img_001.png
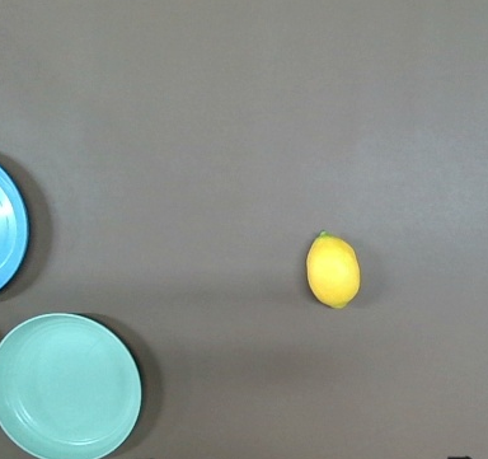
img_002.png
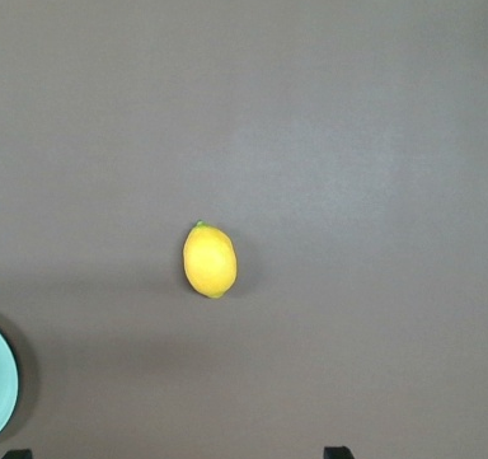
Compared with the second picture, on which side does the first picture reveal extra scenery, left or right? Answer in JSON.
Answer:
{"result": "left"}
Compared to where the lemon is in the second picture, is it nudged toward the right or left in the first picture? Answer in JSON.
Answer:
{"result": "right"}
